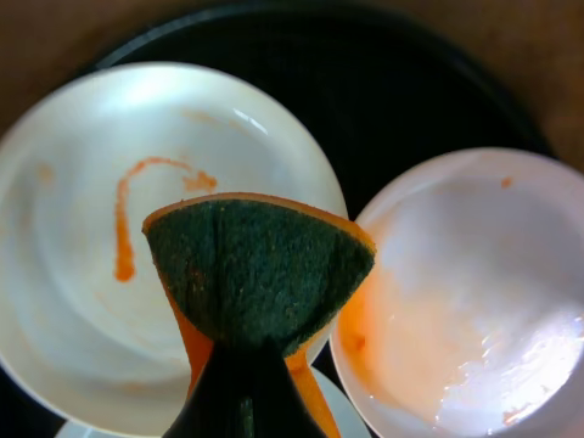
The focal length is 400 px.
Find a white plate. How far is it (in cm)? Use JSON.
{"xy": [79, 329], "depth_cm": 19.4}
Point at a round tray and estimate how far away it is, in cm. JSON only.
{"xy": [396, 102], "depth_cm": 25.2}
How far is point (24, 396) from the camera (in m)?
0.212
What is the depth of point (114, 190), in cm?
21.3
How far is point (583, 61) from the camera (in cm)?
27.7
